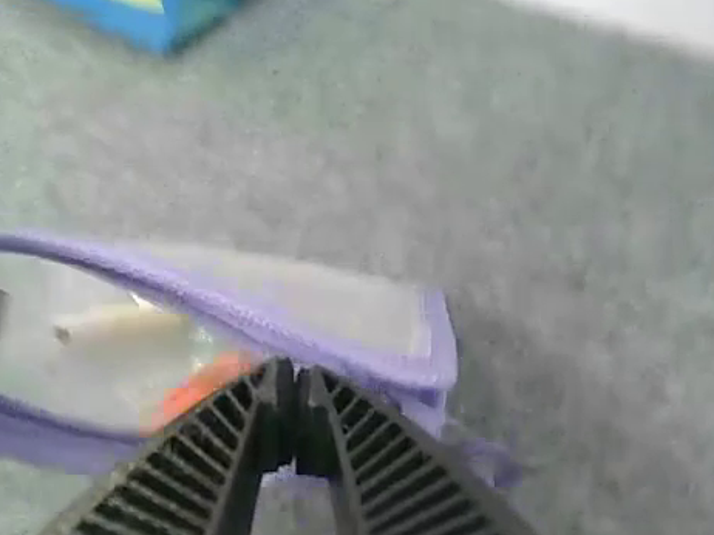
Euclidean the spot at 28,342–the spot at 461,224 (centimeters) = 22.7
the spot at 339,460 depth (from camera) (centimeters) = 10.7
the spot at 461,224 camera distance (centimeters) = 36.5
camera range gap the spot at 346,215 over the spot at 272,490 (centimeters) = 8.6
